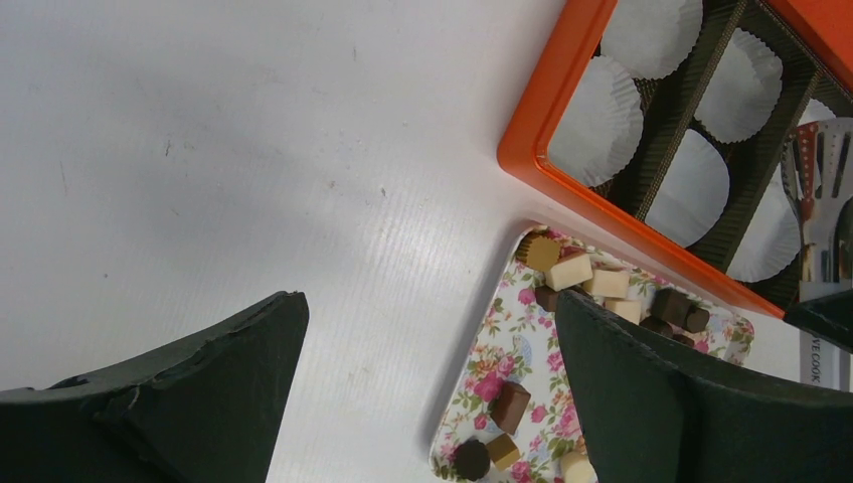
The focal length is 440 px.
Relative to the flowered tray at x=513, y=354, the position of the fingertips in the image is higher.
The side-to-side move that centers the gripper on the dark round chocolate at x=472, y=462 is 33 millimeters right.
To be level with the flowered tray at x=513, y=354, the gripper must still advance 78 millimeters.
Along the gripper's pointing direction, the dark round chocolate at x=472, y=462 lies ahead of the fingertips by 7 millimeters.
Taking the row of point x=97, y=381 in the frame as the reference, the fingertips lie above it.
